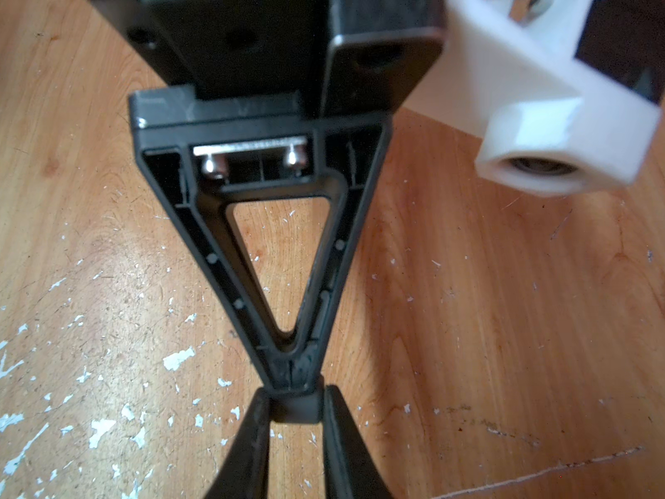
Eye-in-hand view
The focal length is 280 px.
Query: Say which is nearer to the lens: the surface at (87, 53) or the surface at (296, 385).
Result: The surface at (296, 385)
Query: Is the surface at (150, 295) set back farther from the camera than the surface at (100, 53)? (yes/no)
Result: No
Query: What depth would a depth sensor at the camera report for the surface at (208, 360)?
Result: Roughly 0.177 m
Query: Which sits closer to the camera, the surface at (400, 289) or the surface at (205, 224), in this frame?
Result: The surface at (205, 224)
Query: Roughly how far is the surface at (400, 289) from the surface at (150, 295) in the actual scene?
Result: Roughly 0.178 m
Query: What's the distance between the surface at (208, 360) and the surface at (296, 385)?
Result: Roughly 0.114 m
